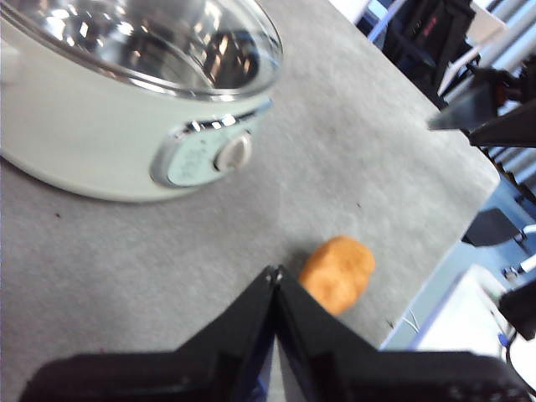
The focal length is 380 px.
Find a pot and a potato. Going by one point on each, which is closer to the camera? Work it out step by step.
Pot: at (125, 118), depth ≈ 24.5 cm
Potato: at (337, 273), depth ≈ 34.8 cm
Compare the depths: 24.5 < 34.8
Answer: pot
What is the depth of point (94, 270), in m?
0.29
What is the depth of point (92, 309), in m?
0.27
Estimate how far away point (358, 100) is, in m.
0.71
